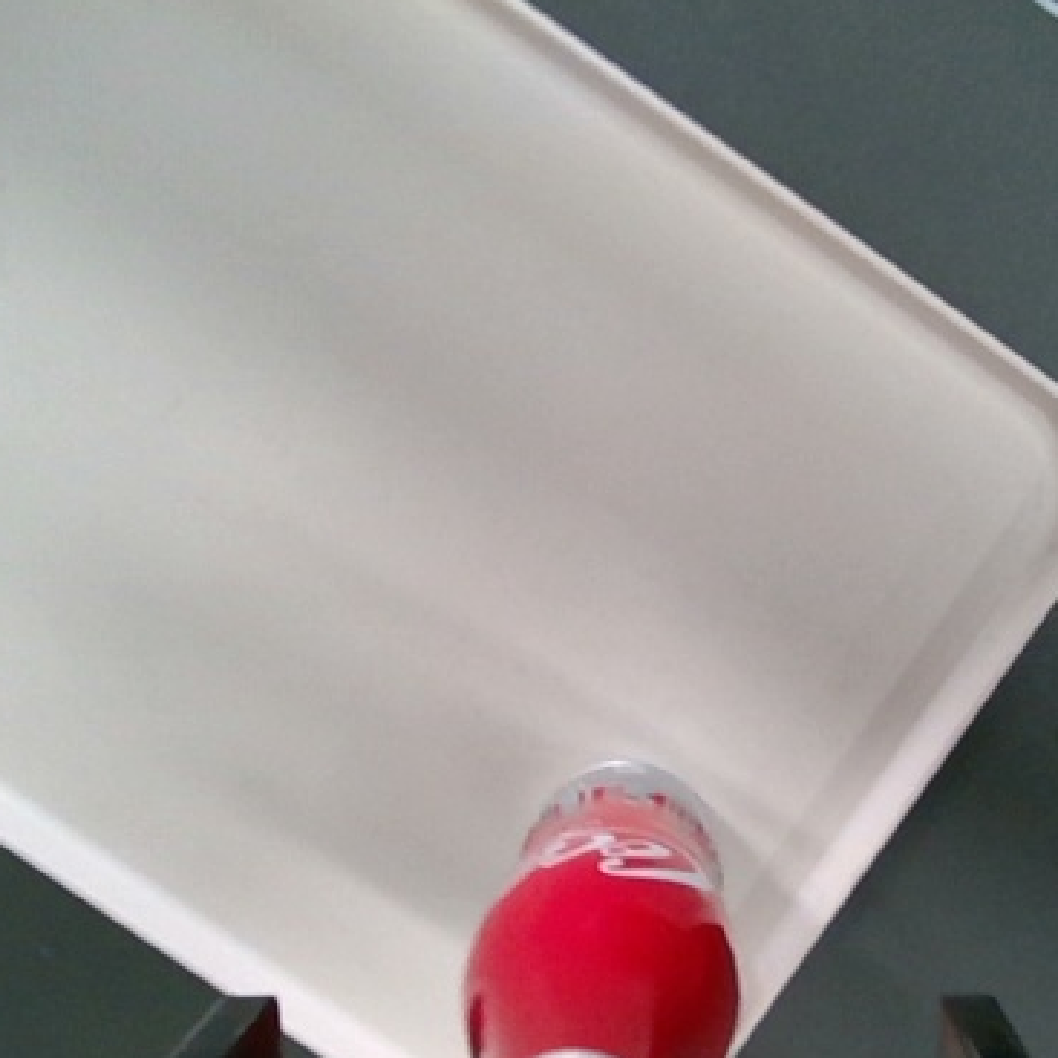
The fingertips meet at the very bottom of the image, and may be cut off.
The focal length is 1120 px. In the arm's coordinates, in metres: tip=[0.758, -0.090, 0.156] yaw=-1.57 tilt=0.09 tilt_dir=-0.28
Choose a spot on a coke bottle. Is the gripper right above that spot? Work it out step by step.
Coke bottle: at (598, 978)
Where the gripper would land: (607, 933)
Offset right in the image ≈ -0.002 m
Offset up in the image ≈ -0.005 m
Image right, in the arm's axes = (cos(yaw), sin(yaw)) = (cos(-1.57), sin(-1.57)) = (0.001, -1.000)
Image up, in the arm's axes = (-sin(yaw), cos(yaw)) = (1.000, 0.001)
Move = offset right * image right + offset up * image up = -0.002 * (0.001, -1.000) + (-0.005) * (1.000, 0.001) = (-0.005, 0.002) m
Target = tip + move = (0.758, -0.090) + (-0.005, 0.002) = (0.753, -0.088) m
Length of the move = sqrt((-0.005)^2 + 0.002^2) = 0.005 m
Lined up (within 0.02 m)? 0.005 < 0.02, so yes
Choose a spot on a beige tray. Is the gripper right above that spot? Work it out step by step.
Beige tray: at (309, 430)
Where the gripper would land: (607, 933)
Offset right in the image ≈ -0.085 m
Offset up in the image ≈ 0.105 m
Image right, in the arm's axes = (cos(yaw), sin(yaw)) = (cos(-1.57), sin(-1.57)) = (0.001, -1.000)
Image up, in the arm's axes = (-sin(yaw), cos(yaw)) = (1.000, 0.001)
Move = offset right * image right + offset up * image up = -0.085 * (0.001, -1.000) + 0.105 * (1.000, 0.001) = (0.105, 0.085) m
Target = tip + move = (0.758, -0.090) + (0.105, 0.085) = (0.863, -0.005) m
Length of the move = sqrt(0.105^2 + 0.085^2) = 0.135 m
Lined up (within 0.02 m)? 0.135 >= 0.02, so no
